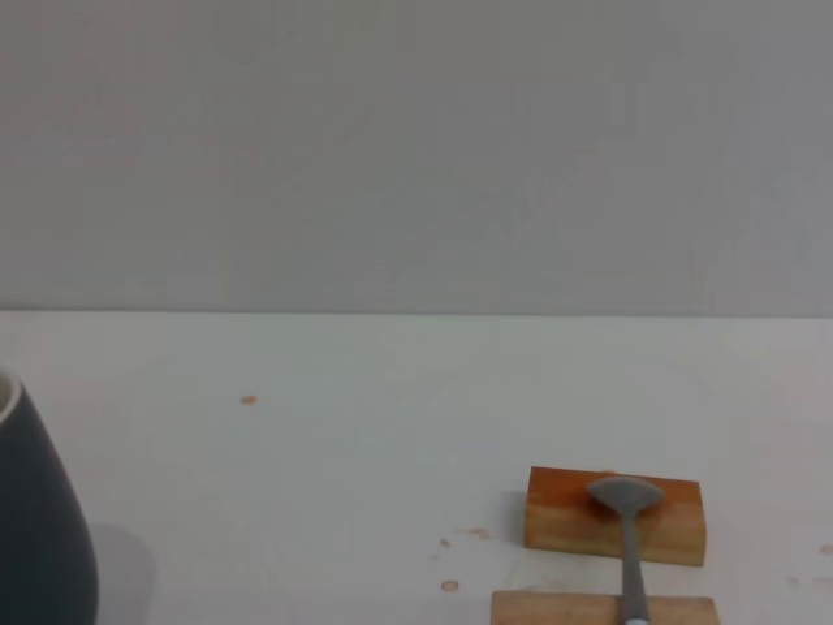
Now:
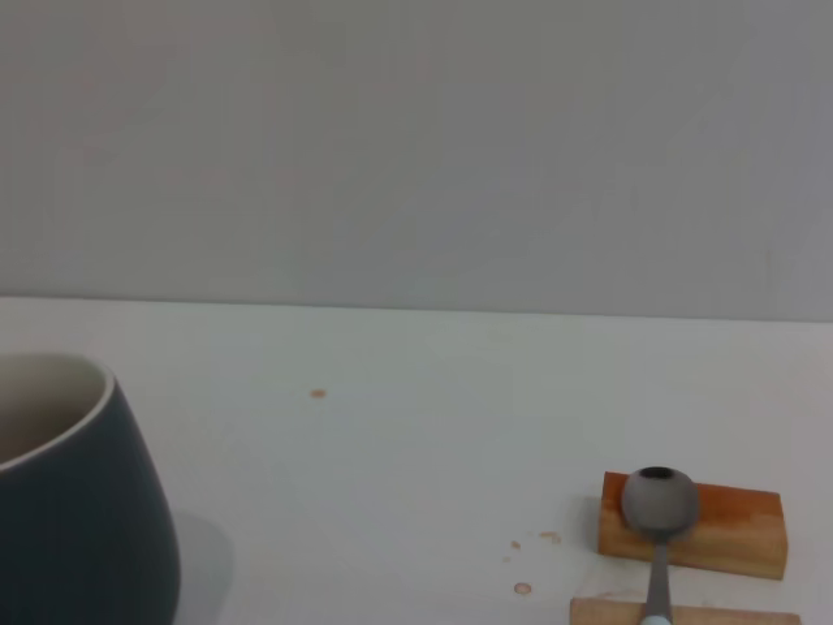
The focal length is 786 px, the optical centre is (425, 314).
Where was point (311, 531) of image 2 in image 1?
[238, 538]
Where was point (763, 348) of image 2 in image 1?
[685, 343]
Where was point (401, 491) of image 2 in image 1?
[330, 494]
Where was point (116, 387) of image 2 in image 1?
[23, 393]
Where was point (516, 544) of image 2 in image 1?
[444, 542]
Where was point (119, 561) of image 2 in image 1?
[28, 573]
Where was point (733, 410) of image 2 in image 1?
[656, 404]
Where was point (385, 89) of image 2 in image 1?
[312, 91]
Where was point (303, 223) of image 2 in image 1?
[232, 227]
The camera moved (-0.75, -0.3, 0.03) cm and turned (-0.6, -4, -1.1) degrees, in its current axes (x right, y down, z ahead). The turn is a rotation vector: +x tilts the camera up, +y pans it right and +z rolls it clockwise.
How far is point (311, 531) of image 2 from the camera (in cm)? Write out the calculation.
Match in image 1: (238, 538)
Lens distortion: small
Corrected for the turn = (238, 538) rotated by (0.6, 4, 1.1) degrees = (291, 523)
Disparity in x = 291 - 311 = -20 px
Pixels from centre = 291 - 425 = -134 px
Depth = (focal length · move right - pixels from centre · move ahead) / disparity = (786 · (-0.75) - (-134) · 0.03) / (-20) = (-589.5 - (-4.02)) / (-20) = -585.48 / (-20) = 29.3 cm
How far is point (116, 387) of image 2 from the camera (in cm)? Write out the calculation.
Match in image 1: (23, 393)
Lens distortion: small
Corrected for the turn = (23, 393) rotated by (0.6, 4, 1.1) degrees = (89, 375)
Disparity in x = 89 - 116 = -27 px
Pixels from centre = 89 - 425 = -336 px
Depth = (focal length · move right - pixels from centre · move ahead) / disparity = (786 · (-0.75) - (-336) · 0.03) / (-27) = (-589.5 - (-10.08)) / (-27) = -579.42 / (-27) = 21.5 cm
